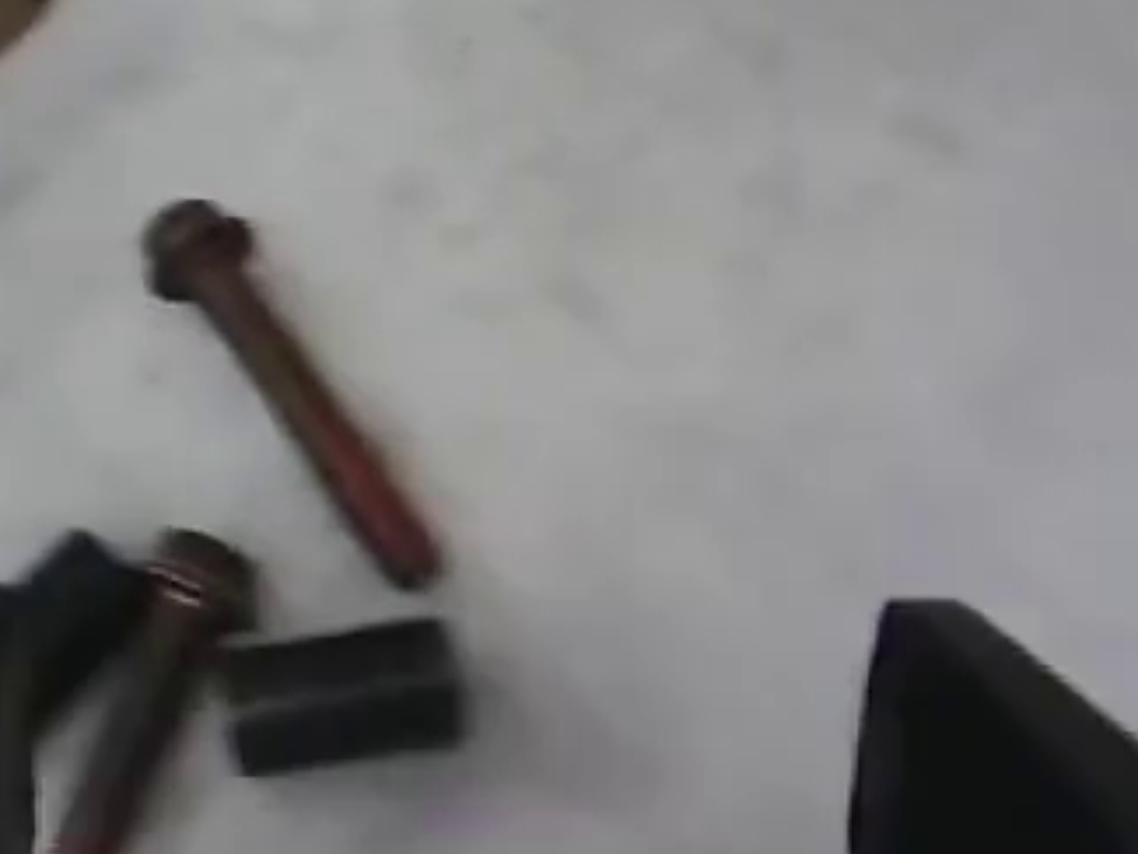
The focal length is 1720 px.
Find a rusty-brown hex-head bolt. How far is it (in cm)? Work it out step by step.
Position in the image: (194, 243)
Endpoints: (162, 211), (440, 553)
Size in pixels = √((440 − 162)² + (553 − 211)²) = 441 px
Actual size ≈ 7.6 cm
Depth = focal length × actual size ÷ size in pixels = 1720 × 7.6 ÷ 441 = 29.6 cm
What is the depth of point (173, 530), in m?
0.263
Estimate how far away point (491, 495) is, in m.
0.277
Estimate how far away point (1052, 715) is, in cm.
9.8
